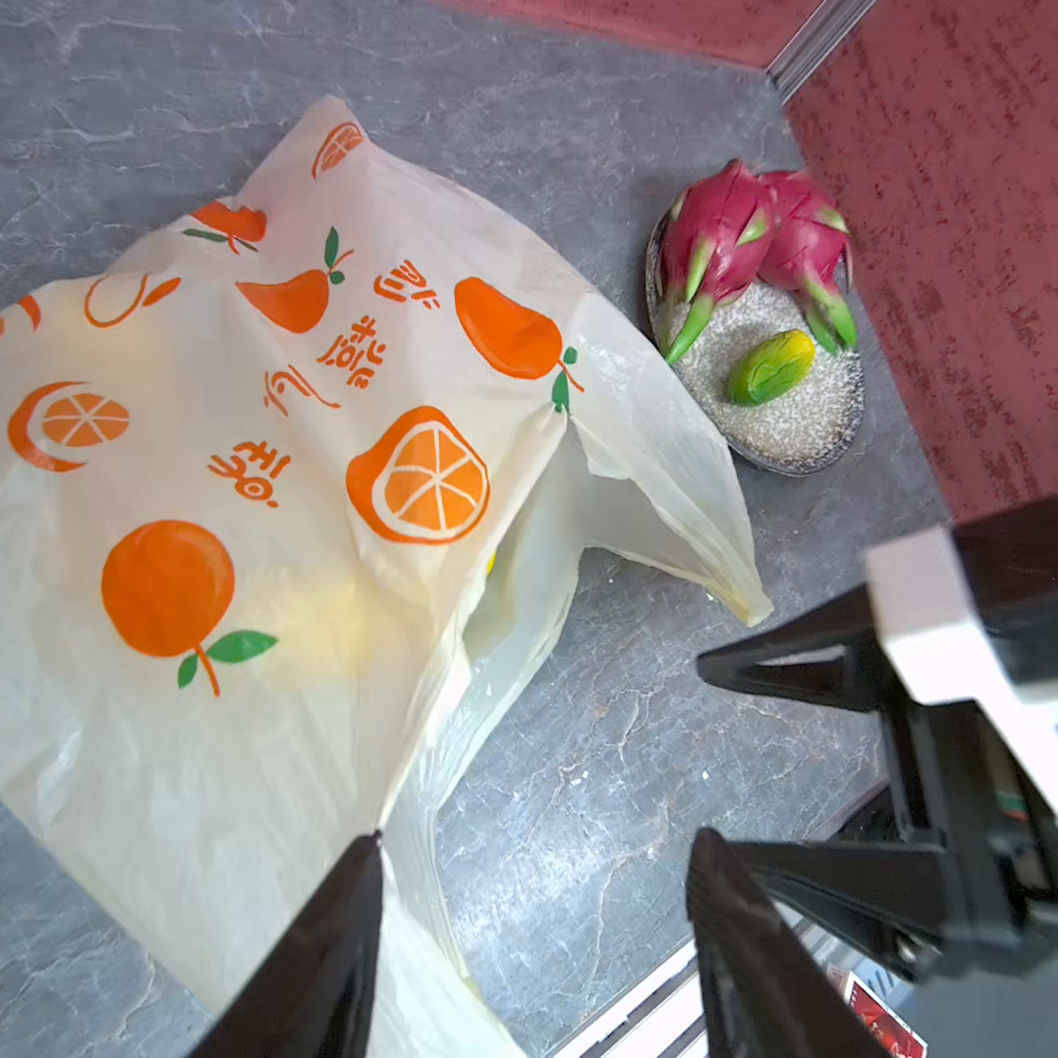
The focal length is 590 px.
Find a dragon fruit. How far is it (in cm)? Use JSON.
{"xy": [721, 226], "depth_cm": 47.0}
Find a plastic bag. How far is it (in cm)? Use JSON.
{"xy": [163, 516], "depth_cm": 20.5}
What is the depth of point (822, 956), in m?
0.43
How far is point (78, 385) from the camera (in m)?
0.23
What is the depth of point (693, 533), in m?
0.34
